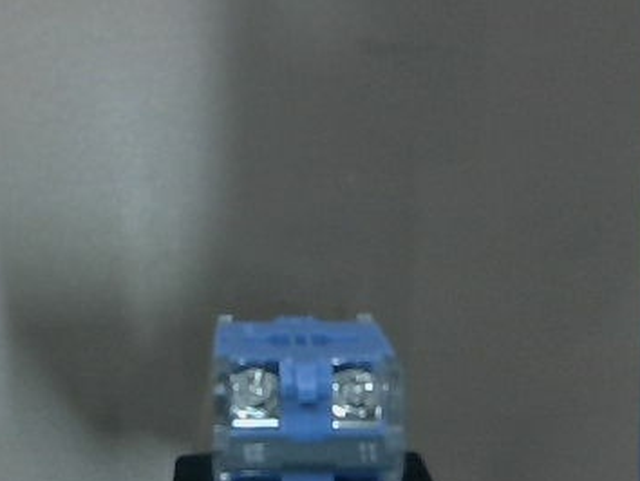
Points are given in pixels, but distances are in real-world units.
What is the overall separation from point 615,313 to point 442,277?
0.113 feet

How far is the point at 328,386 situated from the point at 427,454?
0.173ft

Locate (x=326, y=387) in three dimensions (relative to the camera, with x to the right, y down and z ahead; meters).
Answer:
(0.001, 0.022, 0.128)

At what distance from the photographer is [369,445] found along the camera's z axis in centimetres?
12.9

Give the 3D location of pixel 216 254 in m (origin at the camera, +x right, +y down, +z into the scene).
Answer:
(-0.020, 0.003, 0.161)

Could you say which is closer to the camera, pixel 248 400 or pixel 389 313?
pixel 248 400

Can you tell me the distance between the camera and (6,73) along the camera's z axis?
0.499 ft

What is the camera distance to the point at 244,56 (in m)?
0.156

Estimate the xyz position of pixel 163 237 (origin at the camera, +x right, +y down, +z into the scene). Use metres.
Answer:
(-0.030, 0.000, 0.160)

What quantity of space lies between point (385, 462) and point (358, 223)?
5.0 cm

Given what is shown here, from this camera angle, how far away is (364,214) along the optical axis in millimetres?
163

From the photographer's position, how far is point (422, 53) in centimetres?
15.9

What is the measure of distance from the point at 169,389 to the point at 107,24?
0.072 m

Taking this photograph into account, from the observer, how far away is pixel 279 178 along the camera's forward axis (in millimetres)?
160

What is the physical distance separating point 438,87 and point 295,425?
7.1 cm

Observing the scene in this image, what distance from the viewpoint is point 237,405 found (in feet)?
0.414

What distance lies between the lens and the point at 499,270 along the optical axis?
0.167m

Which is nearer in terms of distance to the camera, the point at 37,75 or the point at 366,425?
the point at 366,425

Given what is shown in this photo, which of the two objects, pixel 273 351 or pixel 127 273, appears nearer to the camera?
pixel 273 351

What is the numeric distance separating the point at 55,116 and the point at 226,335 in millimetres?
55

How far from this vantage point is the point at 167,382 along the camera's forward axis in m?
0.165
